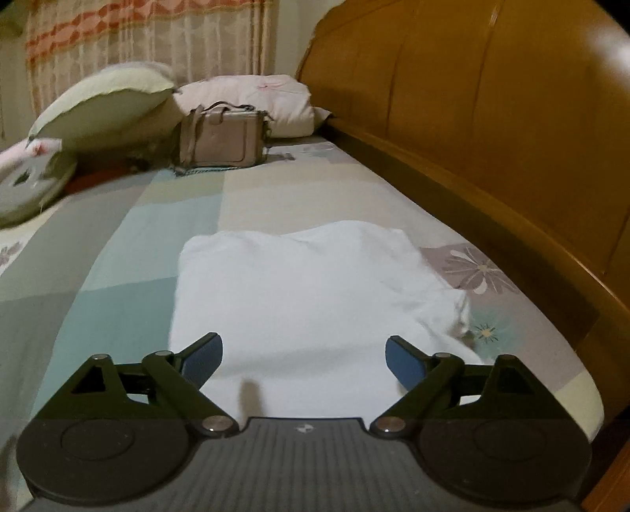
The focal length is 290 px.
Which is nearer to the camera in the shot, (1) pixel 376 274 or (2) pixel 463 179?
(1) pixel 376 274

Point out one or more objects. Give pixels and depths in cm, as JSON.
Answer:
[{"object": "garment", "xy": [307, 299], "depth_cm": 22.2}]

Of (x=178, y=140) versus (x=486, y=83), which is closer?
(x=486, y=83)

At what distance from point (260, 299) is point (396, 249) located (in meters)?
0.14

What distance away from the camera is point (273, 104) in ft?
2.35

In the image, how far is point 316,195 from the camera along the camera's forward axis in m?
0.46

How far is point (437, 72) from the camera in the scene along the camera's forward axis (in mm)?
357

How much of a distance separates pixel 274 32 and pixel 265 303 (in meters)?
2.48

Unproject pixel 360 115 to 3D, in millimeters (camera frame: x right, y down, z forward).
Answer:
(138, -390, 658)

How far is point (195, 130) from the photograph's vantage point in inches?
23.14

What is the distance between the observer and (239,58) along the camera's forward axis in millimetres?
1824

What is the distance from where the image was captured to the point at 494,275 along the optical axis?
276mm

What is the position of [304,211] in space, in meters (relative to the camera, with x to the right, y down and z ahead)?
(-0.002, -0.083, 0.407)

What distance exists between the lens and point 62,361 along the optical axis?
0.18 metres

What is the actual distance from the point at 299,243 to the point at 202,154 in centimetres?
47.1

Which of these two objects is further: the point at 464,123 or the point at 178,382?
the point at 464,123

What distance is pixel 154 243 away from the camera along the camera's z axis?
34.4 cm

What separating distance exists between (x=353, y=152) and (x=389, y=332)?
58.1 centimetres
